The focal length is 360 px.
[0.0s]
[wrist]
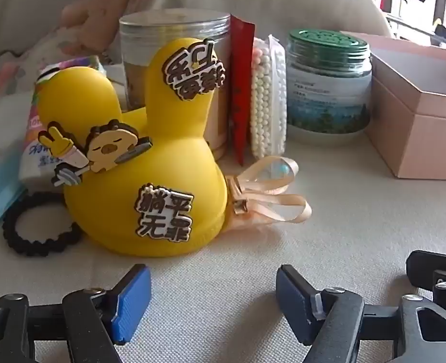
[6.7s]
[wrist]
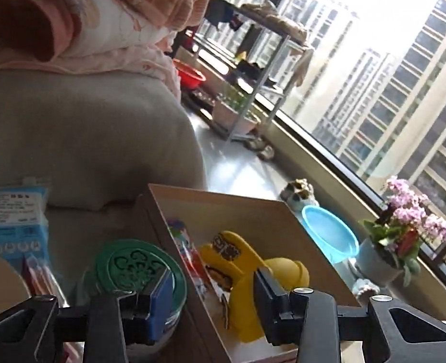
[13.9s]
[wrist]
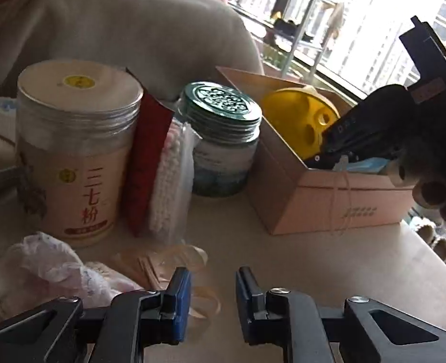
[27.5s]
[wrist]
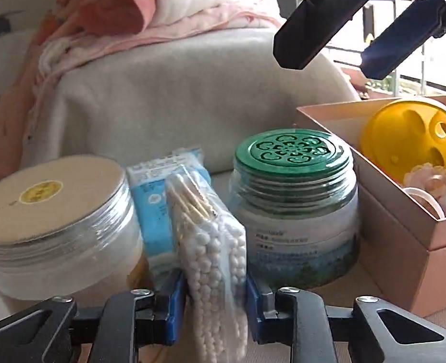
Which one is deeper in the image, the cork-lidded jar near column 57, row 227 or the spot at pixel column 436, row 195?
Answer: The spot at pixel column 436, row 195
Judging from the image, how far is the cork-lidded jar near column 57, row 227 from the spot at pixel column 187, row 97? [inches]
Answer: 8.5 inches
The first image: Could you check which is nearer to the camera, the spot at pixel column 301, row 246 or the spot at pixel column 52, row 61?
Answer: The spot at pixel column 301, row 246
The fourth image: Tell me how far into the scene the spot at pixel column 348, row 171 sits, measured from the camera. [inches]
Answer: 7.1 inches
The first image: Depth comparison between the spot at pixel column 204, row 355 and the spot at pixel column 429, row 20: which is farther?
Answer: The spot at pixel column 429, row 20
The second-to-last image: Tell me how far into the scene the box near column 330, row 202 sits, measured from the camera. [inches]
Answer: 11.8 inches
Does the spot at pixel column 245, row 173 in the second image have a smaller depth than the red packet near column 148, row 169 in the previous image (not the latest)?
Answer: No
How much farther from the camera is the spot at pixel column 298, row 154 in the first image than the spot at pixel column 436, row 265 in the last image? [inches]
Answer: 4.5 inches
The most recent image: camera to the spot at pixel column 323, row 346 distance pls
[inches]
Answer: 2.8 inches
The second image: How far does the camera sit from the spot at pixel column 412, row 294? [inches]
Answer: 68.6 inches
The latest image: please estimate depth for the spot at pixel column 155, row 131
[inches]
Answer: 12.1 inches
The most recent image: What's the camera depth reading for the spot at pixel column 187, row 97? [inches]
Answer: 12.1 inches
